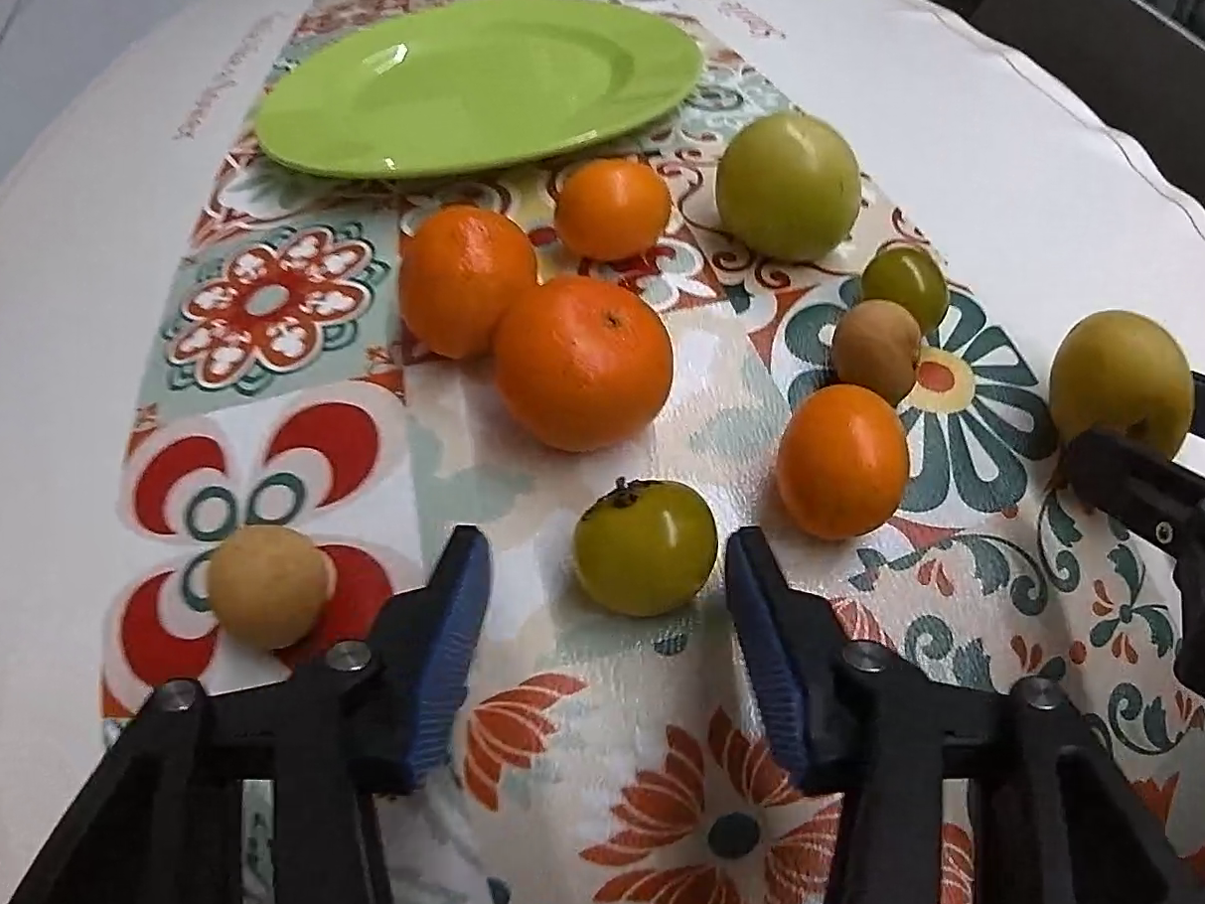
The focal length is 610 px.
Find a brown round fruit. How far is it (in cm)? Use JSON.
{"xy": [271, 586], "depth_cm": 10.6}
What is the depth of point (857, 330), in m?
0.147
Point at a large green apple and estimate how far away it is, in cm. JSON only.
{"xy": [788, 186], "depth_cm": 17.0}
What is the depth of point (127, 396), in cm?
16.2
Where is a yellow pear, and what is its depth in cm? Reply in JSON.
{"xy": [1123, 382], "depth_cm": 11.7}
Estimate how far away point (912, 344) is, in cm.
14.5
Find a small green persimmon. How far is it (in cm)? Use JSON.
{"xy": [646, 548], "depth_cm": 11.1}
